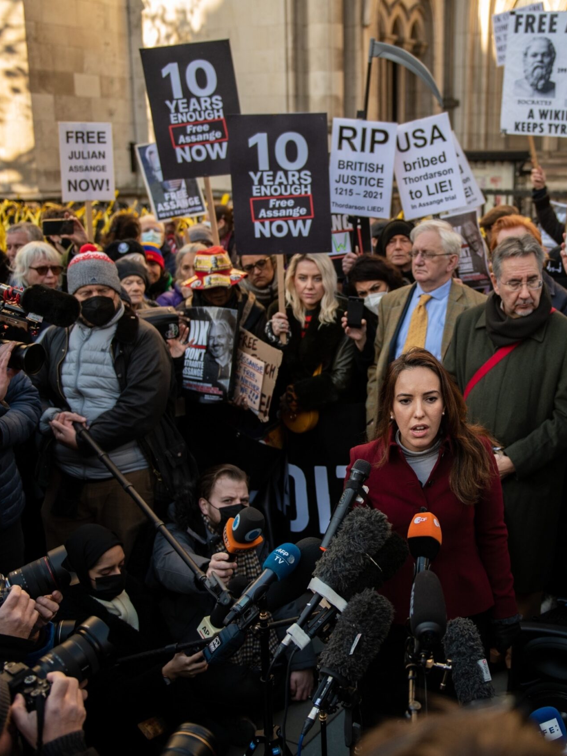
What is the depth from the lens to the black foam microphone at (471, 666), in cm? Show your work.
Opposite edges: (456, 618), (476, 700)
Actual span across the line of sight ≈ 23.3 cm
Span in the image = √((476 - 456)² + (700 - 618)²) = 84 px
Focal length ≈ 830 px
Depth = focal length × actual span / span in the image = 830 × 23.3 / 84 = 230.2 cm
